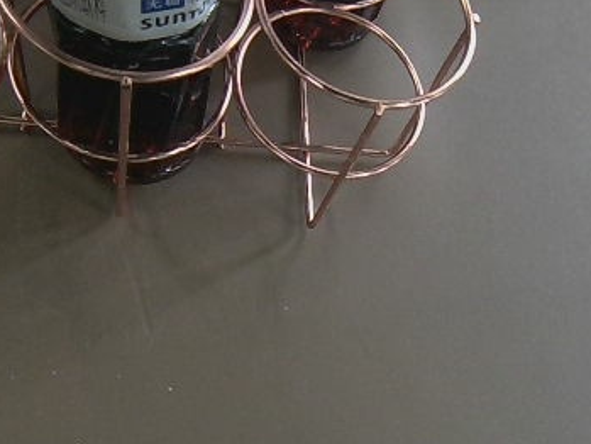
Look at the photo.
does the spot at pixel (11, 432) sit closer to the lens than the spot at pixel (187, 190) does -> yes
Estimate depth: the spot at pixel (319, 224). In cm, please. No need to be exact. -> ~39 centimeters
Quick one: depth of the spot at pixel (473, 263), in cm? No need to be exact. -> ~40 centimeters
